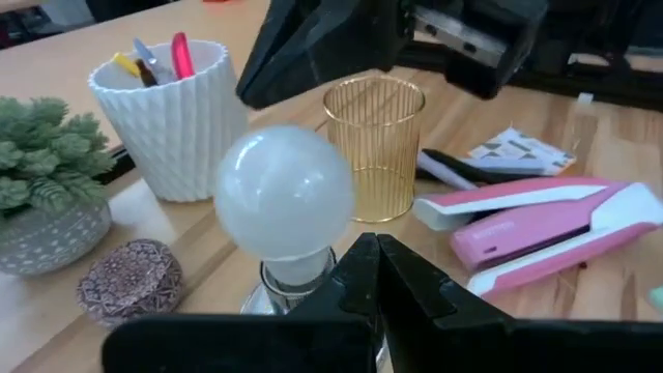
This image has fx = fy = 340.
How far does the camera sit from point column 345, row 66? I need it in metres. About 0.174 metres
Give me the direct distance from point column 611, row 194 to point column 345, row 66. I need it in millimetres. About 225 millimetres
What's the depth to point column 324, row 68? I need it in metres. About 0.166 metres
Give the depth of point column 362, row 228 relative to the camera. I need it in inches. About 11.7 inches
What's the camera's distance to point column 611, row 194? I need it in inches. About 9.8 inches
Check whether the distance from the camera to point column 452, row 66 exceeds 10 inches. No
